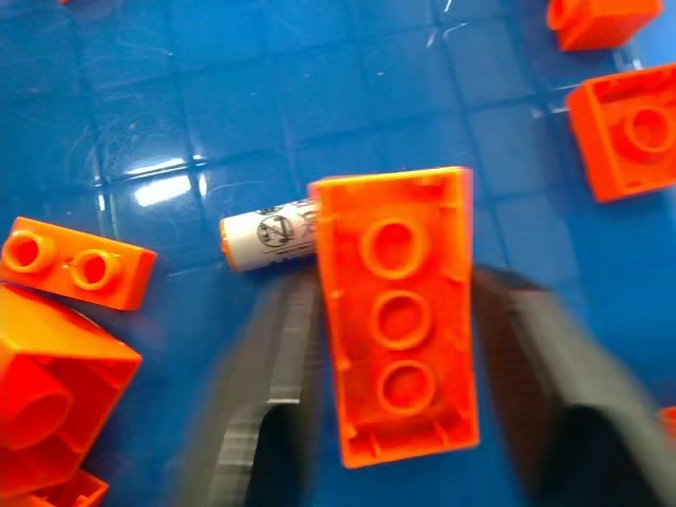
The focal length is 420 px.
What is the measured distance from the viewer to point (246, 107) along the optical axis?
0.465 feet

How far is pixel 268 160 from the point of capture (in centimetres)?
13.9

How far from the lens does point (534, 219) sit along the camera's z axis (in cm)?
13.7

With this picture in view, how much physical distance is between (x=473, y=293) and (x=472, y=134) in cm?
7.3

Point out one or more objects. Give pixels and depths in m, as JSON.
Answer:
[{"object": "orange brick", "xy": [397, 316], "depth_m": 0.094}]

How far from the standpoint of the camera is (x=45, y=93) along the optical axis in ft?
0.461

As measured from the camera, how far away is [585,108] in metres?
0.130

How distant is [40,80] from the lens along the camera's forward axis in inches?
5.55

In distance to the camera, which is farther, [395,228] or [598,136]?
[598,136]

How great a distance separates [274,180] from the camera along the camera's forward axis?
13.8 centimetres

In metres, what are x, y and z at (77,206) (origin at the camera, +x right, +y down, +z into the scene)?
(-0.083, -0.015, 0.133)

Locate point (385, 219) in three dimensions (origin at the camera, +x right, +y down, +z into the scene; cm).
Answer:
(1.2, -0.8, 9.3)

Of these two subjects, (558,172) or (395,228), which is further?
(558,172)

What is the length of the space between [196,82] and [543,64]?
0.122 metres

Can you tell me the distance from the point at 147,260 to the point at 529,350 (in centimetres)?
10.7

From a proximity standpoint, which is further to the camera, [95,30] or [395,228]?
[95,30]

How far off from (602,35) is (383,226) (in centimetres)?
11.3

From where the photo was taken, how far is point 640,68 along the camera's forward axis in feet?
0.472
